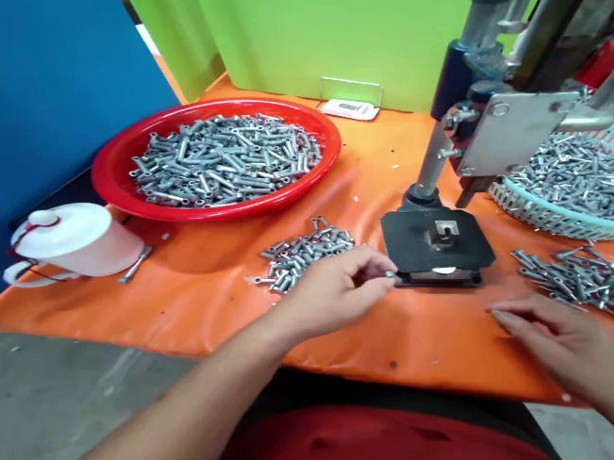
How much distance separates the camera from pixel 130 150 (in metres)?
0.46

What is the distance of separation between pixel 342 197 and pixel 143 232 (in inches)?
12.03

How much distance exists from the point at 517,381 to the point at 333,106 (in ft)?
2.19

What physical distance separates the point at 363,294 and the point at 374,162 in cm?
35.4

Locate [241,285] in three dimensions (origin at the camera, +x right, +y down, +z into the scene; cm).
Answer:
(-7.8, 9.0, 40.5)

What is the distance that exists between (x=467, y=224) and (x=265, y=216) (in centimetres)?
29.7

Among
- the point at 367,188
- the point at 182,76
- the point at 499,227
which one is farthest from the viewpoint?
the point at 182,76

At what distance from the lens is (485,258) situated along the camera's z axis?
347 millimetres

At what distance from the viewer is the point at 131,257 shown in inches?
16.83

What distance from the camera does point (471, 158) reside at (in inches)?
7.65

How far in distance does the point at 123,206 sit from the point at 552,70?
440 mm

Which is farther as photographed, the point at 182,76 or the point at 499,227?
the point at 182,76

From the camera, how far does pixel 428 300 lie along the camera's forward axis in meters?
0.36

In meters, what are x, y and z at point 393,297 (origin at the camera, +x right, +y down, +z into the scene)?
(0.109, 0.109, 0.369)

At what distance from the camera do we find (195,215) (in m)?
0.37

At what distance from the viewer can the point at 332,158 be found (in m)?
0.40

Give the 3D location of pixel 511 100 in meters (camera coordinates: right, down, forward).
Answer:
(0.119, -0.099, 0.143)

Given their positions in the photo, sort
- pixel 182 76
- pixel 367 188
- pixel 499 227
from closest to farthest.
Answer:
pixel 499 227
pixel 367 188
pixel 182 76

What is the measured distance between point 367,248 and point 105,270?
0.33 m

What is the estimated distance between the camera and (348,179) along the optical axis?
487 mm

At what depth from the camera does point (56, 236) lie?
1.190ft

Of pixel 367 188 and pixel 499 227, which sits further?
pixel 367 188
